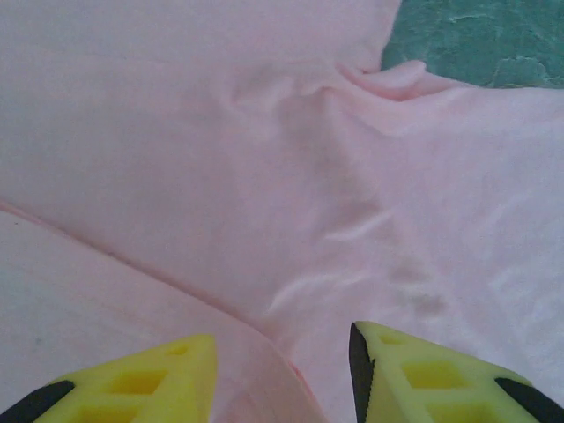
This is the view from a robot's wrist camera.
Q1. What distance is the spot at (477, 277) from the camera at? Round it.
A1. Its depth is about 17 cm.

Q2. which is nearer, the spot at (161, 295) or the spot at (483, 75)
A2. The spot at (161, 295).

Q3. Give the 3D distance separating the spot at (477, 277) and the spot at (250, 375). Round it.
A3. Best guess: 12 cm.

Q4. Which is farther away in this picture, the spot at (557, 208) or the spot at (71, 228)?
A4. The spot at (557, 208) sits farther back.

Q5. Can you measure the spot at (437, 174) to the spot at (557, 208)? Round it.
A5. Somewhere around 7 cm.

